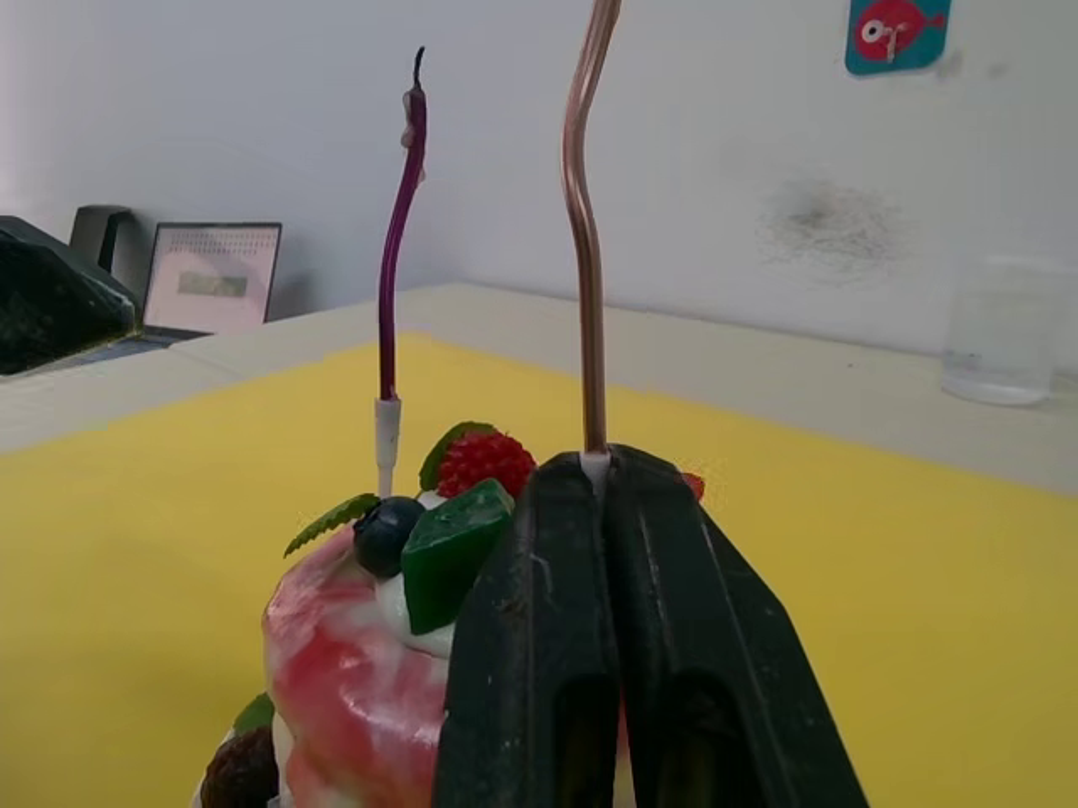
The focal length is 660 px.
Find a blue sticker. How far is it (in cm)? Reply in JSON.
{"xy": [896, 34], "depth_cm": 53.0}
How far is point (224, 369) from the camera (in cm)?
54.9
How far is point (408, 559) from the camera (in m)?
0.107
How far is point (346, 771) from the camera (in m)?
0.101
